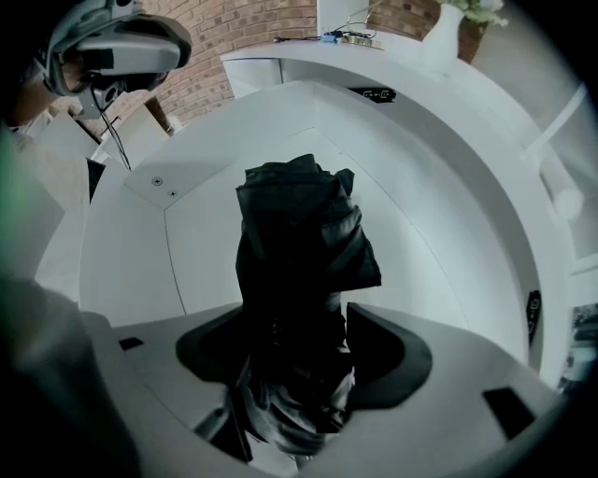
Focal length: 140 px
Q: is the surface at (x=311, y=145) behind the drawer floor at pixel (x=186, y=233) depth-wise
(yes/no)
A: yes
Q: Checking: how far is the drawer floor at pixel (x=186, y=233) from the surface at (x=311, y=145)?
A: They're about 22.1 centimeters apart.
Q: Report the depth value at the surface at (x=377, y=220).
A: Estimated at 14.8 centimeters.
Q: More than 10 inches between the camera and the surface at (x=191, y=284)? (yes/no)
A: no
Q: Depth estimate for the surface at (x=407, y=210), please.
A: About 14.2 centimeters.
